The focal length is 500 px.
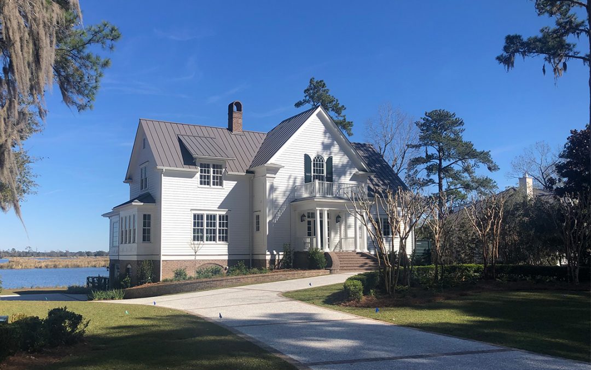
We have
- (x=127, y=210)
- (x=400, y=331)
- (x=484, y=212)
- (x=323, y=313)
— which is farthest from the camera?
(x=127, y=210)

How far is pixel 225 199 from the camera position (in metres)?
29.4

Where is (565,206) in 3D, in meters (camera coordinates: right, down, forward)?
(10.76, 0.87, 20.00)

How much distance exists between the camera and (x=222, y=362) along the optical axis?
8086 millimetres

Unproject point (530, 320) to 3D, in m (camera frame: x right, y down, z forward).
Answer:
(5.79, 3.33, 12.36)

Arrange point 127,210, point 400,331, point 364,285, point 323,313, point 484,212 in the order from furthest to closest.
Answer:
point 127,210
point 484,212
point 364,285
point 323,313
point 400,331

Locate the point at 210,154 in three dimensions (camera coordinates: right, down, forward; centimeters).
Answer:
(-484, -172, 2872)

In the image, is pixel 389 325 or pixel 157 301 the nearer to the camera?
pixel 389 325

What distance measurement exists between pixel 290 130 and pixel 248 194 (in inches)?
188

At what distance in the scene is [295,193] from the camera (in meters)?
29.9

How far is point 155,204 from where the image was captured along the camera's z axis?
28156mm

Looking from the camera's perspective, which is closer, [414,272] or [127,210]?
[414,272]

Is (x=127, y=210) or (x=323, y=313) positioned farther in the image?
(x=127, y=210)

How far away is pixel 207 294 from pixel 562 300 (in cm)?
1249

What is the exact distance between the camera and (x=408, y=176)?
44.6m

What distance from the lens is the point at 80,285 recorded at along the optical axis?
35156mm

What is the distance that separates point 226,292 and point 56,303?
6218 millimetres

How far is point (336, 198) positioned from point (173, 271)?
10016 mm

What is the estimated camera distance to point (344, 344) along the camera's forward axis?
967cm

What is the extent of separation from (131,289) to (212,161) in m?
8.50

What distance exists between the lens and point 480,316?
1297 cm

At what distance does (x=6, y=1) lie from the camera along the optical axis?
10.2 meters

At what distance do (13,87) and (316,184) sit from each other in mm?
19531
